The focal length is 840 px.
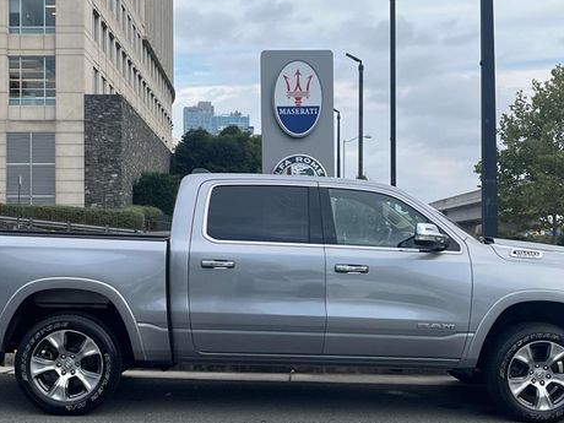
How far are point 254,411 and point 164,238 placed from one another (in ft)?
5.54

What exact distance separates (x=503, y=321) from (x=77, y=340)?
3.57m

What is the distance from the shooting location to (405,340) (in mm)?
6838

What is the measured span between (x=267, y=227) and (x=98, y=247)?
4.61ft

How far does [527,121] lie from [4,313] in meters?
32.3

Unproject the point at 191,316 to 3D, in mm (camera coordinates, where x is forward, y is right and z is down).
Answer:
(6797, -733, 857)

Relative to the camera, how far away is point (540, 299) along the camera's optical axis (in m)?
6.88

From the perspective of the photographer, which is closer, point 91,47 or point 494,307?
point 494,307

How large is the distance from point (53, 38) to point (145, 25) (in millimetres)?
25031

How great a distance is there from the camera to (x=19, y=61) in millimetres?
46036

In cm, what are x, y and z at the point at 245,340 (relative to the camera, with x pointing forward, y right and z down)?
(683, -30, 105)

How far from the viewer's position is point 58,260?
682 centimetres

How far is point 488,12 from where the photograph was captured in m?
11.4

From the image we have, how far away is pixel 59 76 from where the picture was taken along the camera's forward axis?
45.5 metres

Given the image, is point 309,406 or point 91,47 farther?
point 91,47

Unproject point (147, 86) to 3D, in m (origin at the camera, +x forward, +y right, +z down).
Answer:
(71.88, -11.46, -10.67)

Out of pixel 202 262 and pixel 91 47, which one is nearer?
pixel 202 262

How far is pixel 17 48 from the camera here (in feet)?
150

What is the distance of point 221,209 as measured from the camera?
709cm

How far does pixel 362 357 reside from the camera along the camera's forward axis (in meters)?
6.87

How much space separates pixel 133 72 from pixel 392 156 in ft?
147
